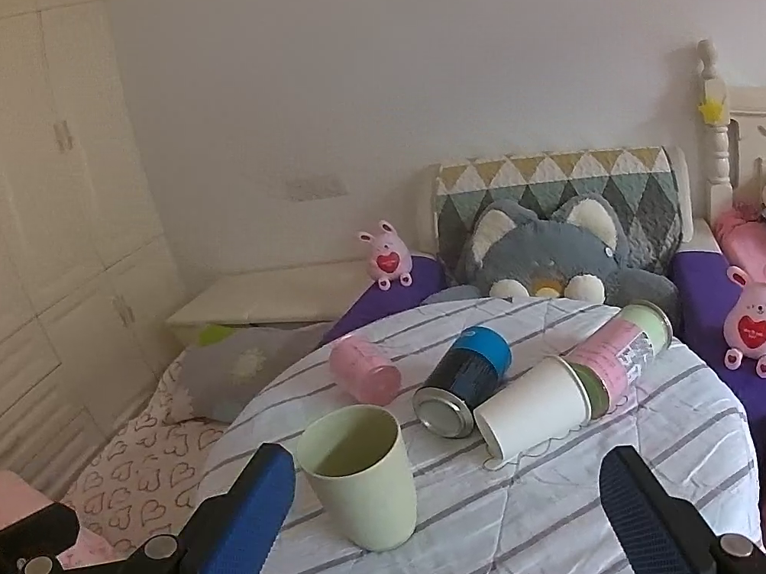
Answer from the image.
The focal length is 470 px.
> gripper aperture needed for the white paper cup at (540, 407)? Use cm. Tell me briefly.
My estimate is 6.0 cm.
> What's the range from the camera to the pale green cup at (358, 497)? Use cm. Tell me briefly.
It's about 30.5 cm away.
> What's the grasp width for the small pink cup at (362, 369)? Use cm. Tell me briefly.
6.0 cm, roughly.
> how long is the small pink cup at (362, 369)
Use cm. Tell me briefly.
9.2 cm, roughly.
